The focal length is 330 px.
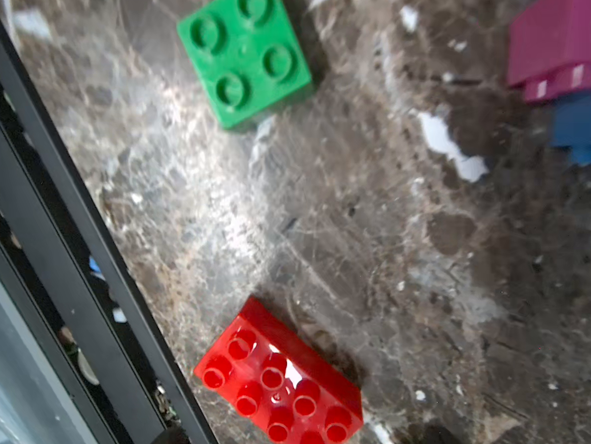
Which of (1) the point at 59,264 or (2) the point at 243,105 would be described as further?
(1) the point at 59,264

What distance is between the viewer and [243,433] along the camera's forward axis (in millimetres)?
152

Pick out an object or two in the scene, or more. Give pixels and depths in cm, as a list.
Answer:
- red brick (280,386): 12.0 cm
- studs-up green brick (245,45): 10.7 cm

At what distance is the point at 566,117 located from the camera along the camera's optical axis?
10.8 centimetres

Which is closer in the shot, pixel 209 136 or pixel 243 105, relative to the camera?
pixel 243 105

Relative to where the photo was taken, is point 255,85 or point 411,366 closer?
point 255,85

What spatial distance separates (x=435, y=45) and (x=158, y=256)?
12.8 cm

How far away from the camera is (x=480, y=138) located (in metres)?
0.12

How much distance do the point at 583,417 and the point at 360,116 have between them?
0.15 metres

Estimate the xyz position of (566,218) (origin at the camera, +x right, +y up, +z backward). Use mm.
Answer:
(98, 1, -121)

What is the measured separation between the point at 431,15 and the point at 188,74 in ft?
0.28

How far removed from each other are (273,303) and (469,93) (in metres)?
0.10

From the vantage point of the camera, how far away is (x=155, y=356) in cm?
15.1

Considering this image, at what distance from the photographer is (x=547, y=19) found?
9.5 centimetres

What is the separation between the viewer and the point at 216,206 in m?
0.14

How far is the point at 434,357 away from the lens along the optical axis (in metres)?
0.14

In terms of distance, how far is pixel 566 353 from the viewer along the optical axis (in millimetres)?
128

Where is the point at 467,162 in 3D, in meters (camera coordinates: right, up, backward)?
(0.062, 0.019, -0.122)
